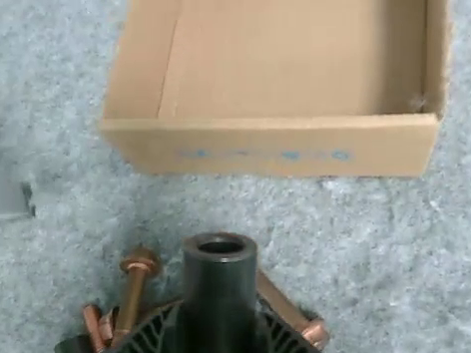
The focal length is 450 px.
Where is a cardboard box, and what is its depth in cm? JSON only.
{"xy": [297, 86], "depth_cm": 24.8}
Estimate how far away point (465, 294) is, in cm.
19.7
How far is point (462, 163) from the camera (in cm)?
21.4
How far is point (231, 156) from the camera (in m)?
0.220
